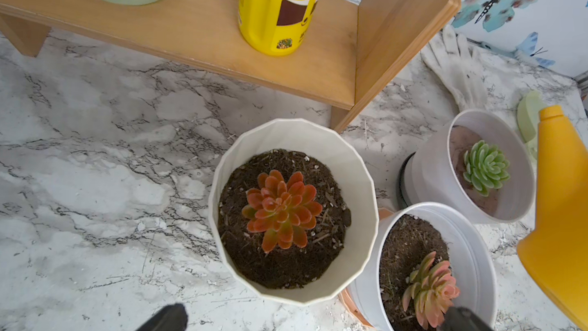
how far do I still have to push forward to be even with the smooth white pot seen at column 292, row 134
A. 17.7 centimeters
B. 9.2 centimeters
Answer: A
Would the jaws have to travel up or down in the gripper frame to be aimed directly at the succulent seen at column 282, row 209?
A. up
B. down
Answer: B
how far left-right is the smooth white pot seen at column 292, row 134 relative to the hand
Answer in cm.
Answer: Left: 2.0 centimeters
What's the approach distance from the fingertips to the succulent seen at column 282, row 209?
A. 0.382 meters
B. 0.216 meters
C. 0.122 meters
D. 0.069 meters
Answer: C
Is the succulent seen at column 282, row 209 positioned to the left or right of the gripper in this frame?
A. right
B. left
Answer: B
